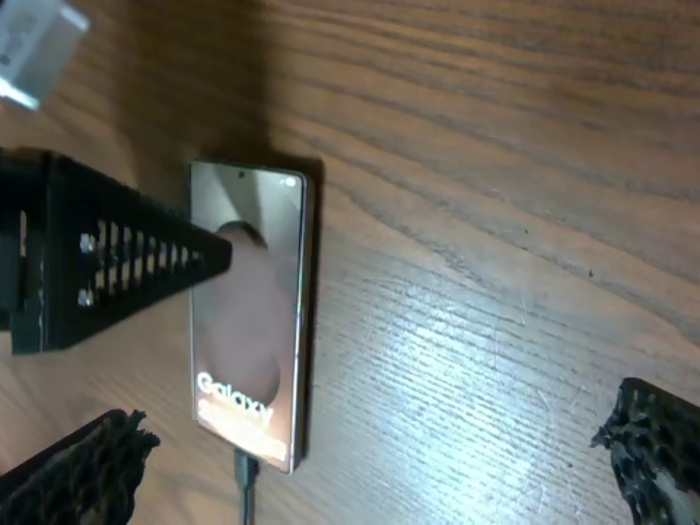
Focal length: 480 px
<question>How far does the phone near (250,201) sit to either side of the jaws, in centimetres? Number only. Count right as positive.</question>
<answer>-5.3</answer>
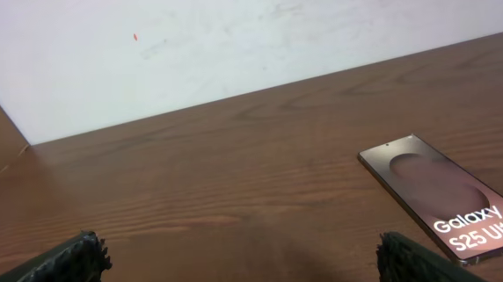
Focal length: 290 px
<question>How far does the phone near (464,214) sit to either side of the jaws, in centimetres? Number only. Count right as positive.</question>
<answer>21.0</answer>
